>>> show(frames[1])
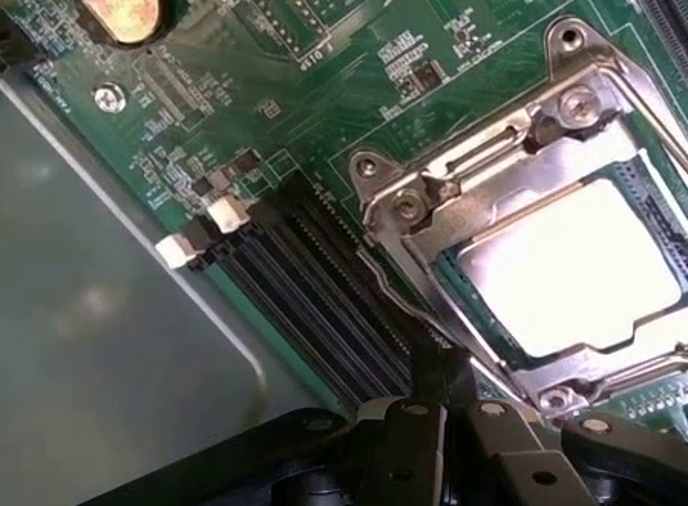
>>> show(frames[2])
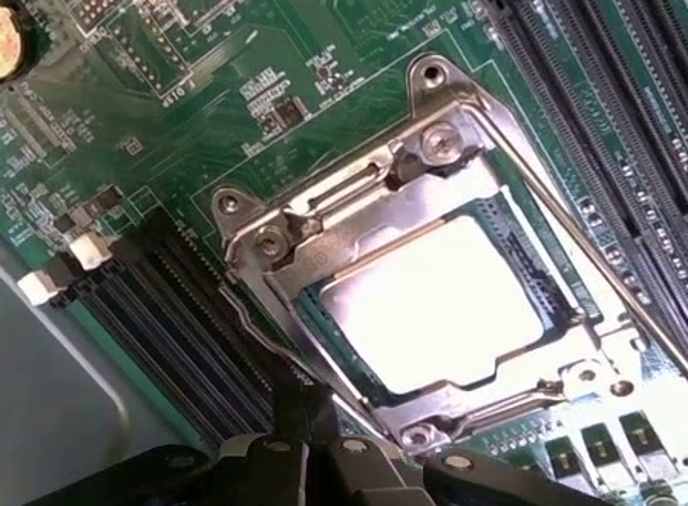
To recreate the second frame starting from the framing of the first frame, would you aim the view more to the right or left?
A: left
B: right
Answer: B
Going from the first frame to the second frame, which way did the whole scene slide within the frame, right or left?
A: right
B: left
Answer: B
